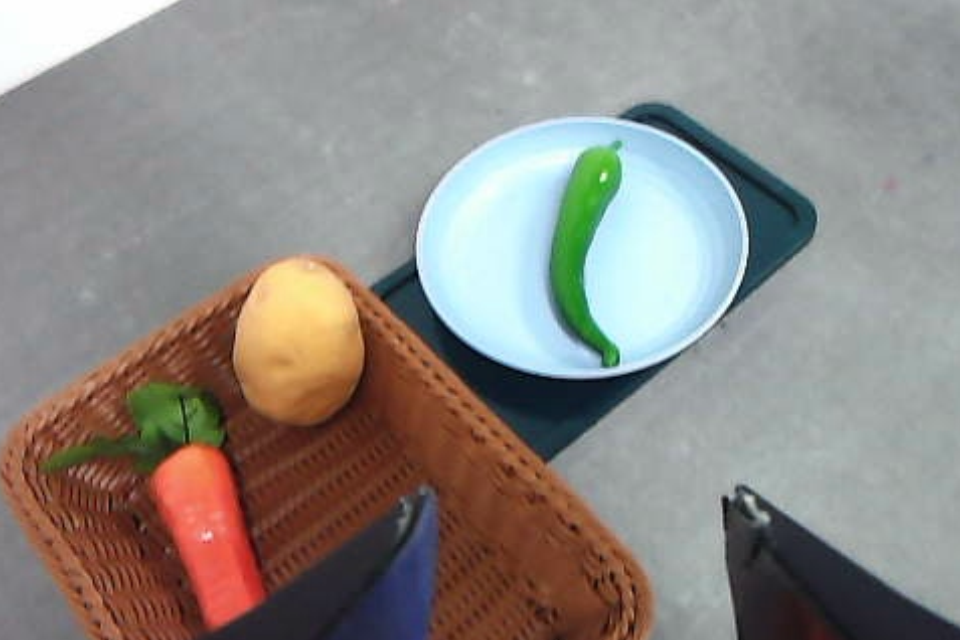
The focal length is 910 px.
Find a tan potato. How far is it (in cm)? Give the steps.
Position in the image: (296, 353)
Edges: (298, 258), (298, 423)
Apparent span = 423 − 258 = 165 px
Physical span ≈ 8.6 cm
Distance = focal length × physical span / apparent span = 910 × 8.6 / 165 = 47.4 cm
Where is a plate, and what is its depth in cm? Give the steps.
Position in the image: (669, 252)
Edges: (417, 248), (747, 248)
Apparent span = 747 − 417 = 330 px
Physical span ≈ 20.2 cm
Distance = focal length × physical span / apparent span = 910 × 20.2 / 330 = 55.7 cm
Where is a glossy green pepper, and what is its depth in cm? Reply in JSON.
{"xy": [596, 174], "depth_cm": 58.0}
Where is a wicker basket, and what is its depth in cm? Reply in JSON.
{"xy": [542, 606], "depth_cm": 44.7}
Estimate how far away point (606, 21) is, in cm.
70.8
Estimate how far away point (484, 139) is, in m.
0.643
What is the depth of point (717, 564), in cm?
46.6
